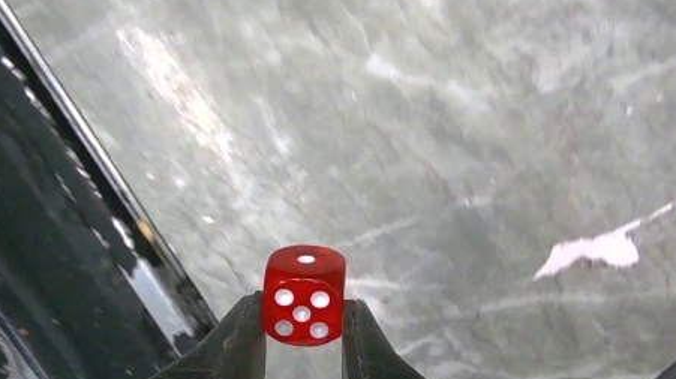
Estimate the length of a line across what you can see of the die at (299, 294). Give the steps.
Real size ≈ 1.6 cm
Edge pixels: (265, 293), (344, 297)
Size in pixels = √((344 − 265)² + (297 − 293)²) = 79 px
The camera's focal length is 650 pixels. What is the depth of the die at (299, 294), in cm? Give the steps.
Depth = focal length × real size / size in pixels = 650 × 1.6 / 79 = 13.2 cm
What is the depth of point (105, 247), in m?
0.229
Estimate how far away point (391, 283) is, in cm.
22.0
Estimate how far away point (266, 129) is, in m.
0.213
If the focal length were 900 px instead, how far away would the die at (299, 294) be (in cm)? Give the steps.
Depth = focal length × real size / size in pixels = 900 × 1.6 / 79 = 18.2 cm
